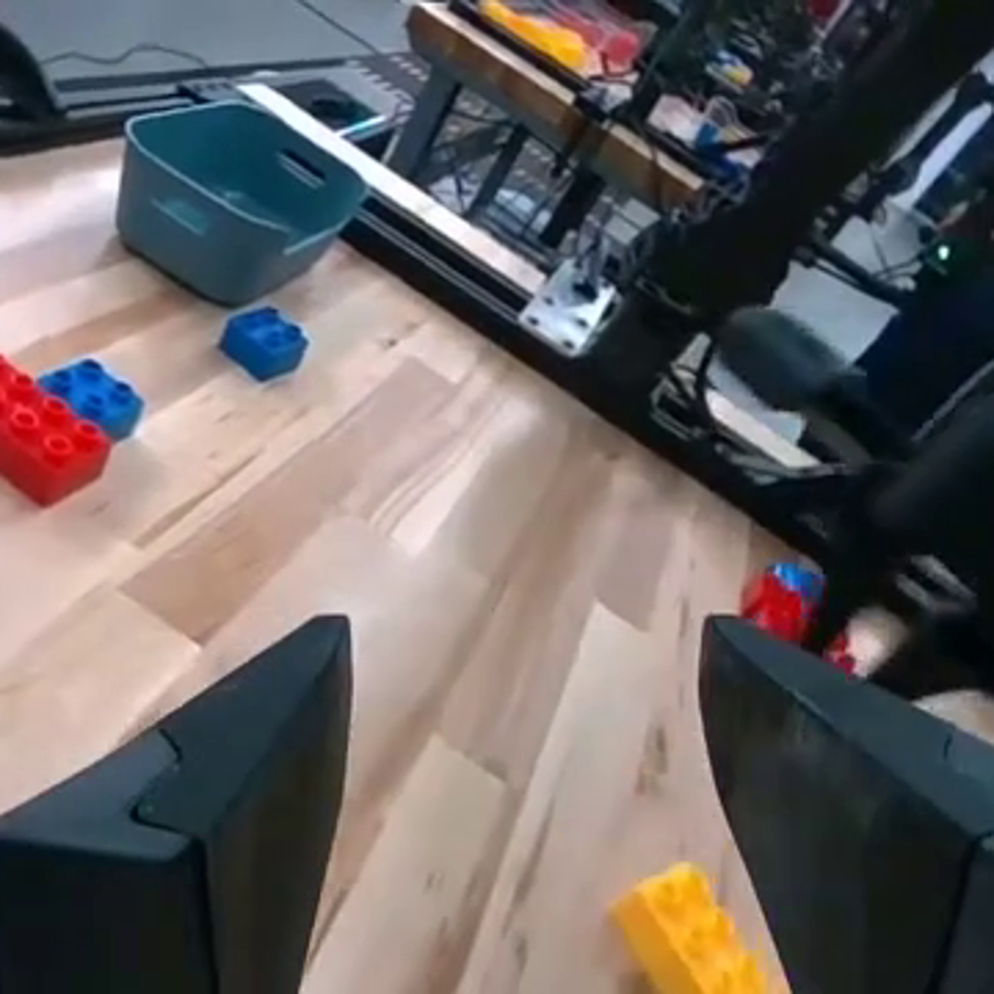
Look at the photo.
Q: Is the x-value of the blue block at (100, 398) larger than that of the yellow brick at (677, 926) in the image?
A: no
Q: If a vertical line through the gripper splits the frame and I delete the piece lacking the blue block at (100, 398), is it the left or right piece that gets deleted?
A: right
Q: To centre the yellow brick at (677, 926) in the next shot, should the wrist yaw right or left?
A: right
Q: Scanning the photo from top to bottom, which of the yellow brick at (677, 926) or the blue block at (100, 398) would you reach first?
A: the blue block
